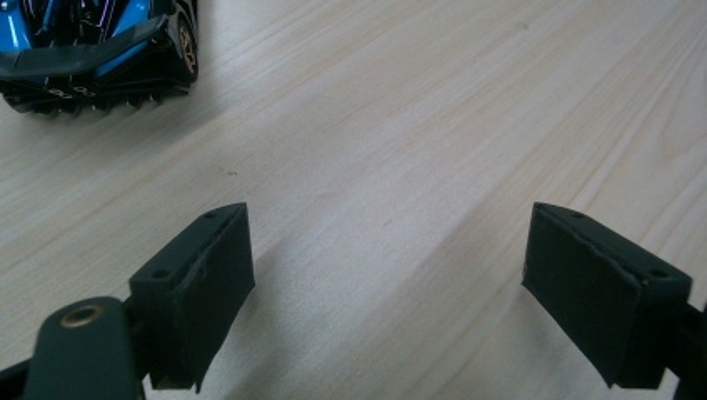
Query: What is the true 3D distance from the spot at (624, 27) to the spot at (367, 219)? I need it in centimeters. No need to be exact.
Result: 16
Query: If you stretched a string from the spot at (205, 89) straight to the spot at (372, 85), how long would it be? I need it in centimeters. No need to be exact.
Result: 7
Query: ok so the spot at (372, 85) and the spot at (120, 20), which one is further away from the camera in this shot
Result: spot at (372, 85)
